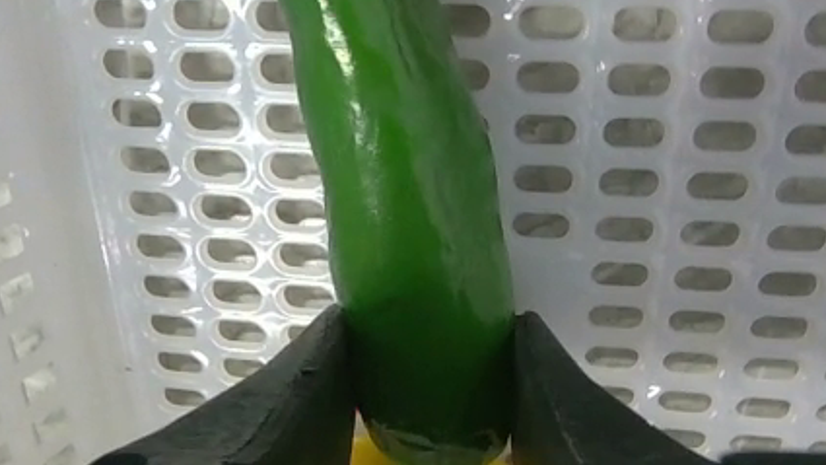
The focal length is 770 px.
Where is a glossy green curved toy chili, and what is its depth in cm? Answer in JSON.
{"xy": [395, 129], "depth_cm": 11.2}
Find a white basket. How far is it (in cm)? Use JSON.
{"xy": [770, 104], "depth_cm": 13.3}
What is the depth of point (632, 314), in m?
0.152
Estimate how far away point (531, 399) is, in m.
0.104
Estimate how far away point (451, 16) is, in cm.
13.3
